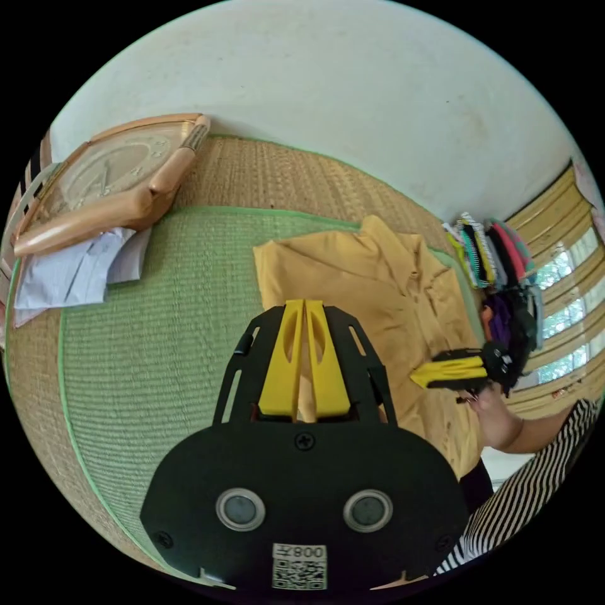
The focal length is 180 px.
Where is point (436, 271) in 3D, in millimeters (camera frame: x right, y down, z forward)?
(419, -116, 467)

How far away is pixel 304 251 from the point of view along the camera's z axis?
0.851 ft

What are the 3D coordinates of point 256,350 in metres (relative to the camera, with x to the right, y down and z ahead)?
(-0.024, 0.021, 0.084)

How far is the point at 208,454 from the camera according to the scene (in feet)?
0.131

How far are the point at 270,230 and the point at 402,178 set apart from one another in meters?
0.651

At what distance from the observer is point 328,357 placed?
8.2 cm

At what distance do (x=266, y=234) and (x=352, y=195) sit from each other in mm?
295

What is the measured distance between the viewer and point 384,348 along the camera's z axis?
0.282 m

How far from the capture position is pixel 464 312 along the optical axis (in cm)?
50.5

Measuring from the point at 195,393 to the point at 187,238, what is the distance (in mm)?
206

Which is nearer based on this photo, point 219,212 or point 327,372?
point 327,372

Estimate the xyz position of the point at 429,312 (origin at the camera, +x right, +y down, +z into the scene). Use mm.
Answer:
(306, 11, 373)

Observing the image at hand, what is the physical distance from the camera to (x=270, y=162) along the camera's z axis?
0.318 meters

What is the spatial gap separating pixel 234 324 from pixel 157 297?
109 millimetres

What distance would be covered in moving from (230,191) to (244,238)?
0.113 m

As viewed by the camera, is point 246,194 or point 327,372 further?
point 246,194

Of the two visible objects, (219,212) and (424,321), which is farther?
(424,321)

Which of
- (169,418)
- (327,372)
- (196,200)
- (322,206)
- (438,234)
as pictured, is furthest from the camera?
(438,234)

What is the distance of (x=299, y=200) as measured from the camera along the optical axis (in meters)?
0.310

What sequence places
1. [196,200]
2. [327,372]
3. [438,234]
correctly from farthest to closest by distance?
[438,234] > [196,200] > [327,372]

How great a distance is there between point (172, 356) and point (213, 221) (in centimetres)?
19.8

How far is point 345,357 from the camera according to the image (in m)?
0.082

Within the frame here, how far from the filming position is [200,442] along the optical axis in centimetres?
4.3
